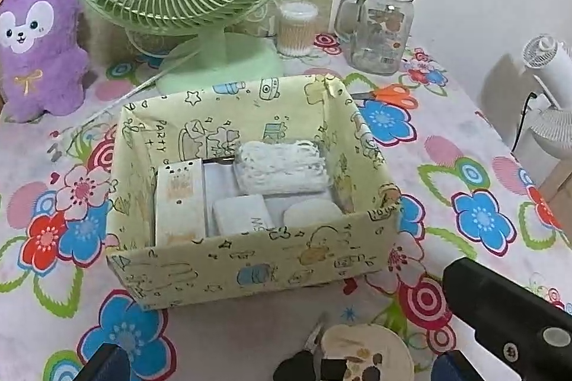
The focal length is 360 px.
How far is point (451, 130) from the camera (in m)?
0.420
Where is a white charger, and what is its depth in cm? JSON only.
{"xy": [242, 215], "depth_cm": 29.8}
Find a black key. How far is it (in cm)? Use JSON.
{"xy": [296, 375], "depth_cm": 26.4}
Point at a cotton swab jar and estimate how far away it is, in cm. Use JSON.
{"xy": [296, 28], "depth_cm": 44.5}
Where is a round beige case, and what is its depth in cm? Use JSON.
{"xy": [364, 378], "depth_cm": 25.8}
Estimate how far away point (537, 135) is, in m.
0.628
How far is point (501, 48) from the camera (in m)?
0.631
